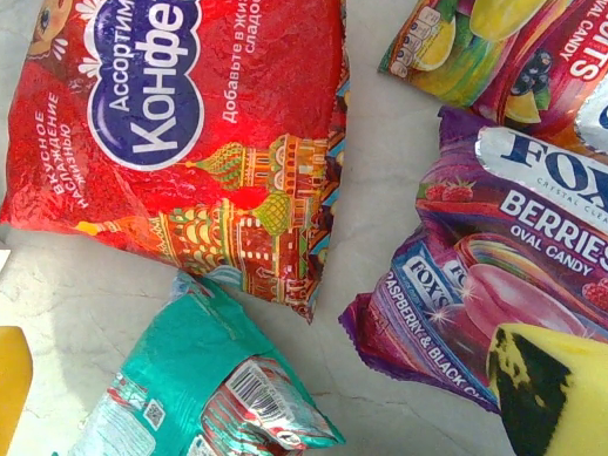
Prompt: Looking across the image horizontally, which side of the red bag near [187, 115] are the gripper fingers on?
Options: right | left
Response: right

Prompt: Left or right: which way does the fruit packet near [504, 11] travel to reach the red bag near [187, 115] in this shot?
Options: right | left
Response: left

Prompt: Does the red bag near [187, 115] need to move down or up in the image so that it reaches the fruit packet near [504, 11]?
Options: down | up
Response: up

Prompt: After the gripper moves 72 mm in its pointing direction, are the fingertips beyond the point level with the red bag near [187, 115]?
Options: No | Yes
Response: No

